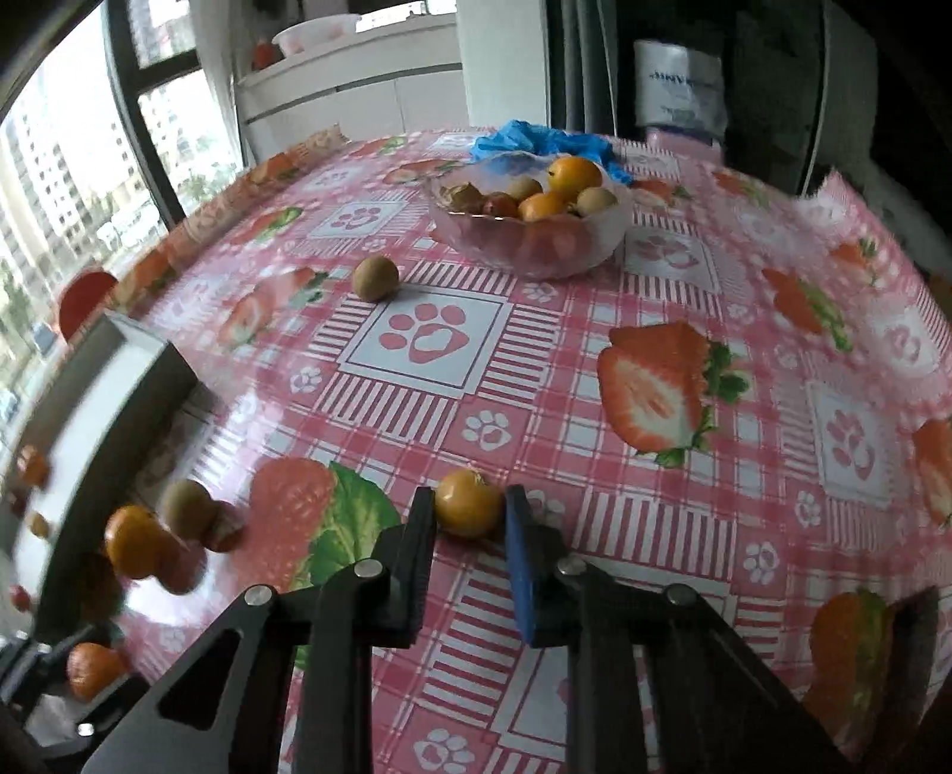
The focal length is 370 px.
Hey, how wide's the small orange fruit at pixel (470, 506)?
About 0.023 meters.
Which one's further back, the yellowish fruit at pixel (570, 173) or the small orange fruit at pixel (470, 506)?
The yellowish fruit.
